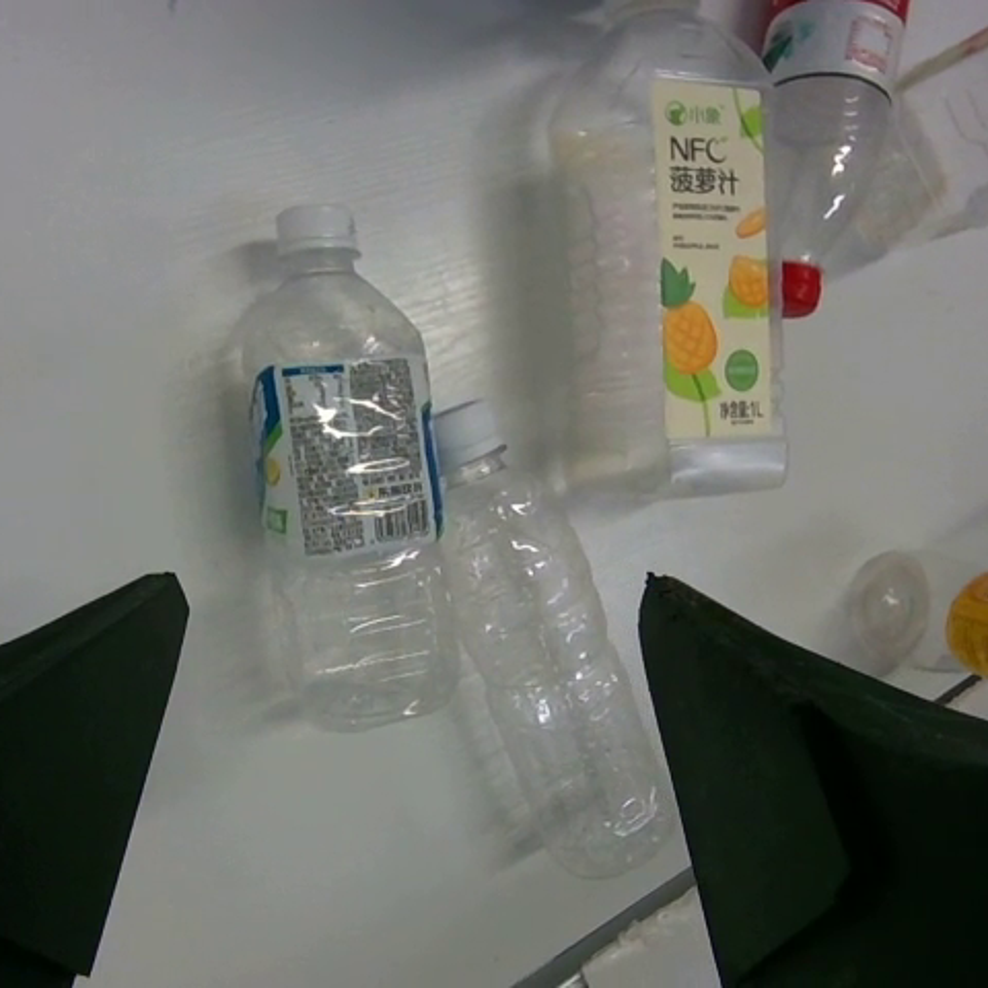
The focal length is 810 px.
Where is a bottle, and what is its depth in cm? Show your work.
Position in the image: (334, 355)
Edge pixels: (314, 207), (379, 723)
Size in pixels = √((379 − 314)² + (723 − 207)²) = 520 px
Actual size ≈ 19.4 cm
Distance = focal length × actual size / size in pixels = 810 × 19.4 / 520 = 30.2 cm
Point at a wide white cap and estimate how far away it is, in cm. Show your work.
Position in the image: (305, 227)
Edge pixels: (279, 231), (355, 227)
Size in pixels = √((355 − 279)² + (231 − 227)²) = 76 px
Actual size ≈ 2.8 cm
Distance = focal length × actual size / size in pixels = 810 × 2.8 / 76 = 29.8 cm
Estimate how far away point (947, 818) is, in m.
0.060
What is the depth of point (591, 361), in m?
0.344
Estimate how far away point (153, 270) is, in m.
0.319
